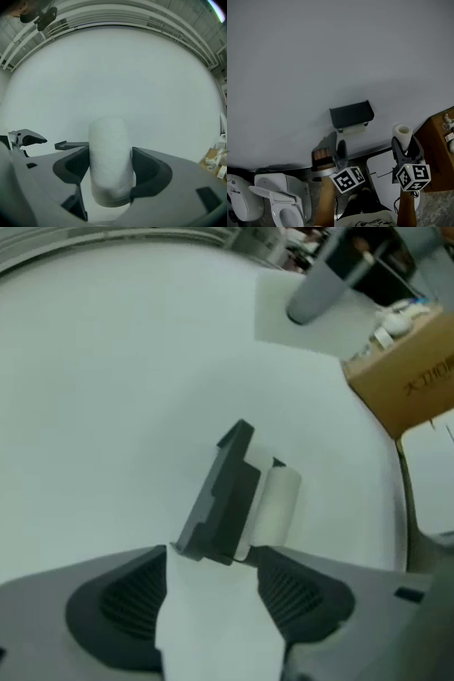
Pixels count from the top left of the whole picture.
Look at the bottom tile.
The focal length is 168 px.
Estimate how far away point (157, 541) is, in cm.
20.7
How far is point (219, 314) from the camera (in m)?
0.43
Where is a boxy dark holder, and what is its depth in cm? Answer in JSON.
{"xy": [222, 491], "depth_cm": 16.8}
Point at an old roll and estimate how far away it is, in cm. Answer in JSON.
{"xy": [277, 504], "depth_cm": 18.8}
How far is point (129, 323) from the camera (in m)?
0.30
